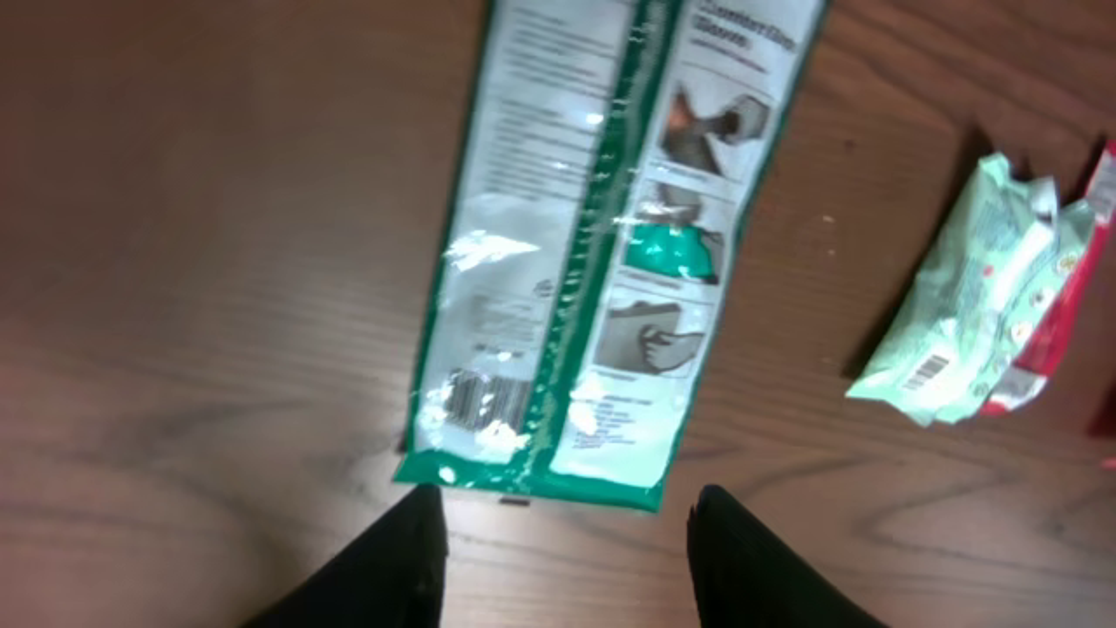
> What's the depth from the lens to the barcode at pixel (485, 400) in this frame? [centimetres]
That's 26.1 cm.
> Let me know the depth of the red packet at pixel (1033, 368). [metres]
0.302 m from the camera.
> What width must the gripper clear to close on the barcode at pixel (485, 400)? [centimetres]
I'd estimate 3.5 cm.
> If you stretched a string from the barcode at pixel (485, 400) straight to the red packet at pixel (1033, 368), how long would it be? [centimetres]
Approximately 29.2 cm.
